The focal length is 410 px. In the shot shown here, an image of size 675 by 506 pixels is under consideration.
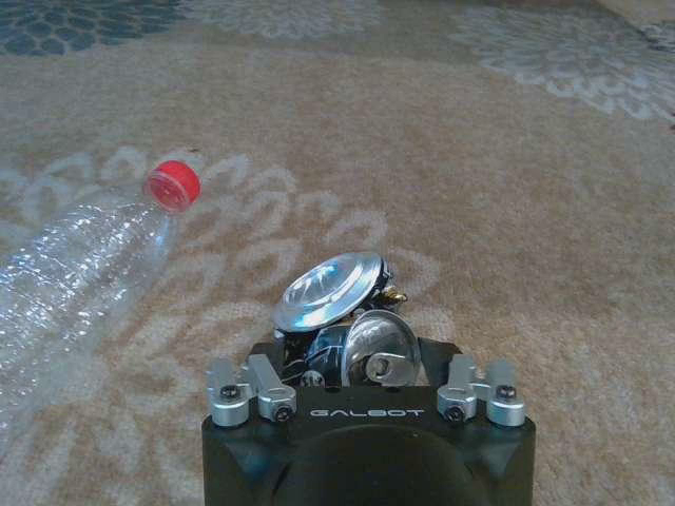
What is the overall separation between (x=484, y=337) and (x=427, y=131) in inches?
9.56

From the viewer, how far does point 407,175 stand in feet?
1.187

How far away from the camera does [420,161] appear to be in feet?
1.240

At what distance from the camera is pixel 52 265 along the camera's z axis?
203 millimetres

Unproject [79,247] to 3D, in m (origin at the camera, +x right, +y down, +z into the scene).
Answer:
(-0.133, -0.004, 0.216)

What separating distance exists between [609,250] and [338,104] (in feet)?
0.948

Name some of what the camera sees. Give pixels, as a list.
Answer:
- clear plastic bottle (85,265)

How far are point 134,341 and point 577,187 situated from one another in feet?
1.233

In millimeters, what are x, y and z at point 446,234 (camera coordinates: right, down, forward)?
(87, -16, 312)

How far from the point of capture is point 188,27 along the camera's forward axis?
56.7 centimetres

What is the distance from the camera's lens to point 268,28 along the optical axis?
58.6 cm

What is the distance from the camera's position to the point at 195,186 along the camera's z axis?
0.918 ft

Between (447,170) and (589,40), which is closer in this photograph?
(447,170)

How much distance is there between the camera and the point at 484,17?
70.0cm

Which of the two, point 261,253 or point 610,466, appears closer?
point 610,466

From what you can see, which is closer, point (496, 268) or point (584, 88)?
point (496, 268)

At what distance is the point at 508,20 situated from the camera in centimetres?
69.6

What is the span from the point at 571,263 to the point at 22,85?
0.539 m
